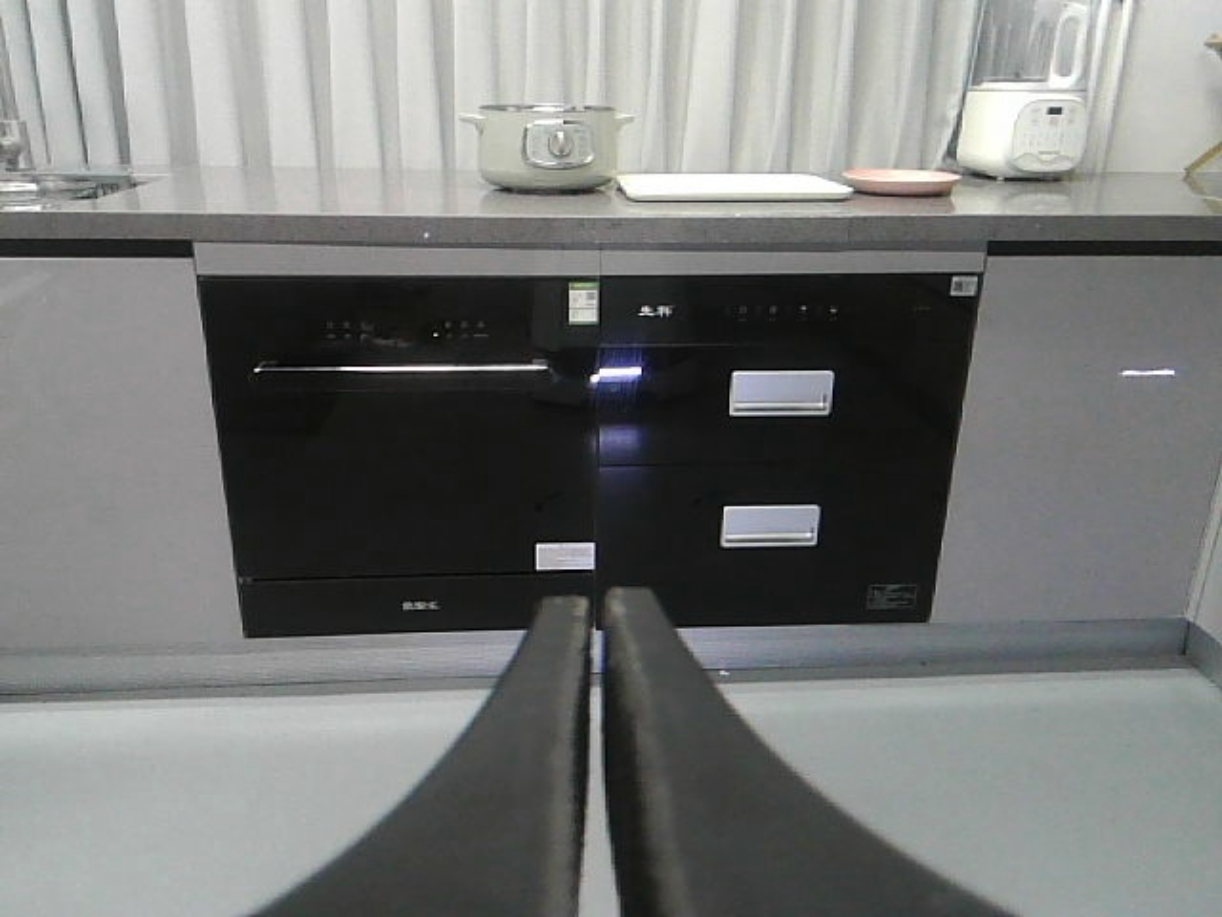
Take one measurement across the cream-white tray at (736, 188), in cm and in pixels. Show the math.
True size ≈ 39.5 cm
Edge pixels: (617, 188), (852, 188)
Apparent size = 852 - 617 = 235 px
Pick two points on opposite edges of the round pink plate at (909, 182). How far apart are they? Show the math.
True size ≈ 18.1 cm
Edge pixels: (846, 182), (957, 182)
Apparent size = 957 - 846 = 111 px
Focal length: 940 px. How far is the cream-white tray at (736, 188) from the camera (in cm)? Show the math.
Depth = focal length · true size / apparent size = 940 · 39.5 / 235 = 158.0 cm
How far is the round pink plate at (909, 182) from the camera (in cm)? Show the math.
Depth = focal length · true size / apparent size = 940 · 18.1 / 111 = 153.3 cm
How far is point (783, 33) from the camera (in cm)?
189.5
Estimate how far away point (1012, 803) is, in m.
1.419
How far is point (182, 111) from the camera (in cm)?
193.9
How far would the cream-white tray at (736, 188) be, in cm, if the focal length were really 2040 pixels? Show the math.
Depth = focal length · true size / apparent size = 2040 · 39.5 / 235 = 342.9 cm
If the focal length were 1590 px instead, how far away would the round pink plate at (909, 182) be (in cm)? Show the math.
Depth = focal length · true size / apparent size = 1590 · 18.1 / 111 = 259.3 cm
